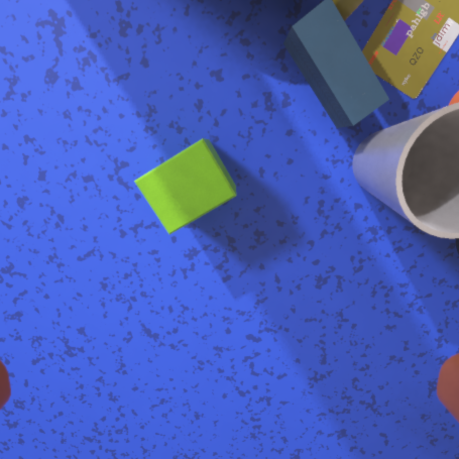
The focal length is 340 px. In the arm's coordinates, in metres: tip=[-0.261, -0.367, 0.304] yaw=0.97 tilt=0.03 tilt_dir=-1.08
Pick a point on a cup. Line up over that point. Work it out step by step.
Cup: pixel (450, 167)
Spot straight below the gripper: (230, 213)
Error right in the image ≈ 0.146 m
Error up in the image ≈ 0.041 m
Image right, in the arm's axes = (cos(yaw), sin(yaw)) = (cos(0.97), sin(0.97)) = (0.565, 0.825)
Image up, in the arm's axes = (-sin(yaw), cos(yaw)) = (-0.825, 0.565)
Move = error right × image right + error up × image up = 0.146 × (0.565, 0.825) + 0.041 × (-0.825, 0.565) = (0.049, 0.144) m
Goal = tip + move = (-0.261, -0.367) + (0.049, 0.144) = (-0.212, -0.223) m
Distance to move = √(0.049² + 0.144²) = 0.152 m
Lined up to begin with (within 0.02 m)? 0.152 ≥ 0.02, so no
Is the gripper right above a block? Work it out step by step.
Block: pixel (187, 186)
Spot straight below the gripper: (230, 213)
Error right in the image ≈ -0.028 m
Error up in the image ≈ 0.029 m
Image right, in the arm's axes = (cos(yaw), sin(yaw)) = (cos(0.97), sin(0.97)) = (0.565, 0.825)
Image up, in the arm's axes = (-sin(yaw), cos(yaw)) = (-0.825, 0.565)
Move = error right × image right + error up × image up = -0.028 × (0.565, 0.825) + 0.029 × (-0.825, 0.565) = (-0.040, -0.007) m
Goal = tip + move = (-0.261, -0.367) + (-0.040, -0.007) = (-0.301, -0.374) m
Distance to move = √((-0.040)² + (-0.007)²) = 0.041 m
Lined up (within 0.02 m)? 0.041 ≥ 0.02, so no
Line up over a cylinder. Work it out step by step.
Cylinder: pixel (347, 3)
Spot straight below the gripper: (230, 213)
Error right in the image ≈ 0.068 m
Error up in the image ≈ 0.136 m
Image right, in the arm's axes = (cos(yaw), sin(yaw)) = (cos(0.97), sin(0.97)) = (0.565, 0.825)
Image up, in the arm's axes = (-sin(yaw), cos(yaw)) = (-0.825, 0.565)
Move = error right × image right + error up × image up = 0.068 × (0.565, 0.825) + 0.136 × (-0.825, 0.565) = (-0.074, 0.133) m
Goal = tip + move = (-0.261, -0.367) + (-0.074, 0.133) = (-0.335, -0.234) m
Distance to move = √((-0.074)² + 0.133²) = 0.152 m
Lined up to begin with (within 0.02 m)? 0.152 ≥ 0.02, so no
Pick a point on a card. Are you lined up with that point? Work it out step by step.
Card: pixel (417, 37)
Spot straight below the gripper: (230, 213)
Error right in the image ≈ 0.133 m
Error up in the image ≈ 0.130 m
Image right, in the arm's axes = (cos(yaw), sin(yaw)) = (cos(0.97), sin(0.97)) = (0.565, 0.825)
Image up, in the arm's axes = (-sin(yaw), cos(yaw)) = (-0.825, 0.565)
Move = error right × image right + error up × image up = 0.133 × (0.565, 0.825) + 0.130 × (-0.825, 0.565) = (-0.032, 0.183) m
Goal = tip + move = (-0.261, -0.367) + (-0.032, 0.183) = (-0.293, -0.184) m
Distance to move = √((-0.032)² + 0.183²) = 0.186 m
Lined up (within 0.02 m)? 0.186 ≥ 0.02, so no
